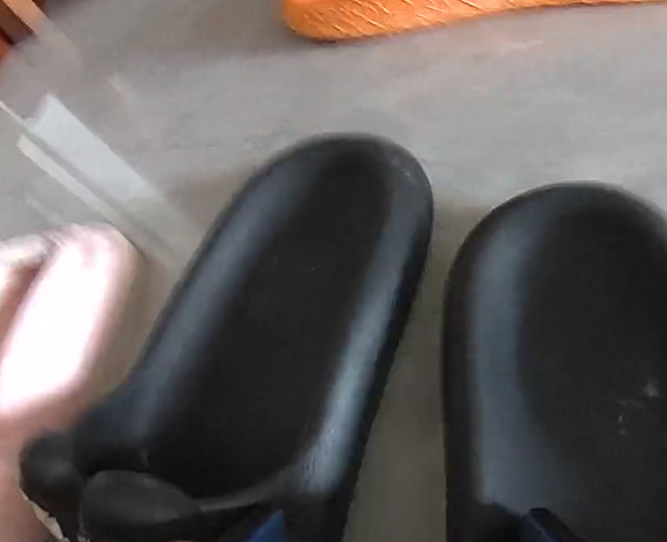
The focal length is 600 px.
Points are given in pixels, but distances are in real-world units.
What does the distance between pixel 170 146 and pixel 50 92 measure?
0.26 meters

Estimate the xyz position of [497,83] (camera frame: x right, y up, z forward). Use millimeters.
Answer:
(79, 97, 288)

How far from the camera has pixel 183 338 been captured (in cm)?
18.7

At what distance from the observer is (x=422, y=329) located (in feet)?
0.76

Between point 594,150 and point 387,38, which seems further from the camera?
point 387,38

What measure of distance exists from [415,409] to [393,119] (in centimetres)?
15.5

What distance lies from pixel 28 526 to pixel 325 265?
19.2cm

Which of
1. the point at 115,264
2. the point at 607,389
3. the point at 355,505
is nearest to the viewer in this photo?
the point at 607,389

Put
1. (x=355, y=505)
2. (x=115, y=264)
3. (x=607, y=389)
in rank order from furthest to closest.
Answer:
1. (x=115, y=264)
2. (x=355, y=505)
3. (x=607, y=389)

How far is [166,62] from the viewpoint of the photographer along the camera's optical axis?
17.94 inches

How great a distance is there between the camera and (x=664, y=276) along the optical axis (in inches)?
6.02

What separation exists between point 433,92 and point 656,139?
116 mm

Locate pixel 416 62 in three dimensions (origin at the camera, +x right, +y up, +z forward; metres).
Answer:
(0.043, 0.116, 0.320)

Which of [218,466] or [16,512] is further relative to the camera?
[16,512]

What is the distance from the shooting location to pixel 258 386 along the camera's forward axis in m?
0.18

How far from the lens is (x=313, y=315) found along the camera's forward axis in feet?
0.62

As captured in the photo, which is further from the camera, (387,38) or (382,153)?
(387,38)

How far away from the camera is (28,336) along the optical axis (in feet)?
0.89

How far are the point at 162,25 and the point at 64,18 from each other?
0.27 meters

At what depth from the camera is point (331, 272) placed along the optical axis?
19.8 cm

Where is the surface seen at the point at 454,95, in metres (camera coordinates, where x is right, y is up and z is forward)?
(0.059, 0.090, 0.295)

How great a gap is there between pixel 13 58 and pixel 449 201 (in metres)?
0.64

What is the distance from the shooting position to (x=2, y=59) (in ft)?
2.06
